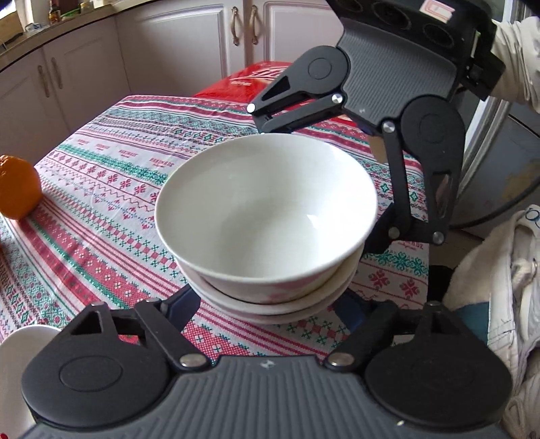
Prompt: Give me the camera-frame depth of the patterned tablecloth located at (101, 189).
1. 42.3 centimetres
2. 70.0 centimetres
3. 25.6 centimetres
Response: 3.

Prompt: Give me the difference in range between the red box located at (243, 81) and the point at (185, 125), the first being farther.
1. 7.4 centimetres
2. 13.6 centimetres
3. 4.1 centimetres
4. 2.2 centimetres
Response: 2.

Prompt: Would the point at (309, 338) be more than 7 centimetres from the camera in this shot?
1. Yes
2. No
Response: 1.

